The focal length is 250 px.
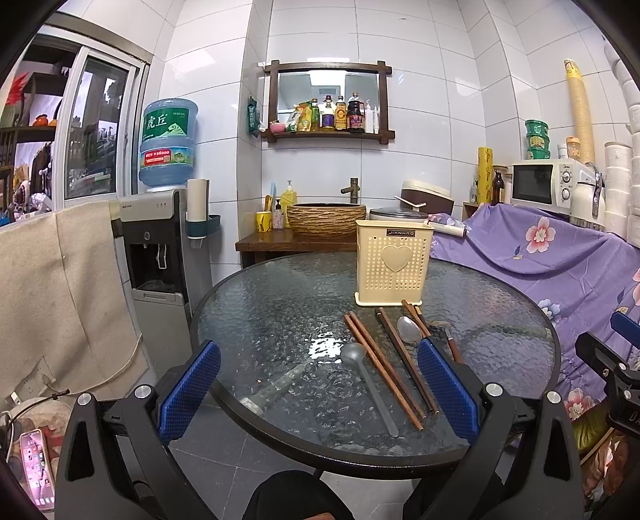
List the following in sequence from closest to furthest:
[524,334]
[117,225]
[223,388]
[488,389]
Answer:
[488,389], [223,388], [524,334], [117,225]

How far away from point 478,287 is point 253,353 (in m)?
0.559

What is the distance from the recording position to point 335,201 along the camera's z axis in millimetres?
1414

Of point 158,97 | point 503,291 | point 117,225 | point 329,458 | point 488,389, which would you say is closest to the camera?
point 488,389

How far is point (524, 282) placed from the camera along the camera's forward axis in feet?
2.220

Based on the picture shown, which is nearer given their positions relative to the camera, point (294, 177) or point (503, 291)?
point (503, 291)

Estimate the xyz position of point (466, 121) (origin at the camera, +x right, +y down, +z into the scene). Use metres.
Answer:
(0.972, -0.982, 1.194)

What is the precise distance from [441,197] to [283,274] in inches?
38.34

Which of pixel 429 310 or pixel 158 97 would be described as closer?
pixel 429 310

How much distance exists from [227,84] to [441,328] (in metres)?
1.269

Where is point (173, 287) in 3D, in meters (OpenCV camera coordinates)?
(-0.614, 0.079, 0.899)

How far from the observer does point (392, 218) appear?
995 mm

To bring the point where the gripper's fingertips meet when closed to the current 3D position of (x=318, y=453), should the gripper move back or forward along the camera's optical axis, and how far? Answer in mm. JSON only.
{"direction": "forward", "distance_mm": 38}

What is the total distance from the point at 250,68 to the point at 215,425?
1738mm

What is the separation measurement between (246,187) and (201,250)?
0.384 meters

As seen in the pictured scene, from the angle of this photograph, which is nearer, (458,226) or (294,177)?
(458,226)

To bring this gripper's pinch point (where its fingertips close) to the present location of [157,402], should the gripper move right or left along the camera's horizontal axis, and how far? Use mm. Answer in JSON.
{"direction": "left", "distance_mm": 57}

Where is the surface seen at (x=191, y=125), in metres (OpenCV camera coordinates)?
(-0.553, -0.619, 0.816)

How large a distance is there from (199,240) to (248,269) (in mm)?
372

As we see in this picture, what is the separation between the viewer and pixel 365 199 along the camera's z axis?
1.404m

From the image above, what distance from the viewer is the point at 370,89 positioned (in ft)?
3.906

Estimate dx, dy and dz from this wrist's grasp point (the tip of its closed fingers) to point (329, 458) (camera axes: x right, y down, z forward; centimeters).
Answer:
(0.8, 12.6, 3.2)

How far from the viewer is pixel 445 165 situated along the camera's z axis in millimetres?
1308

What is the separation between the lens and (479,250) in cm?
86.9

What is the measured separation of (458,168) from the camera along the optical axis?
51.41 inches

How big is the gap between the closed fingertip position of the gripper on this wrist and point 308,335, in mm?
249

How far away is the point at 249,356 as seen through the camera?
316 millimetres
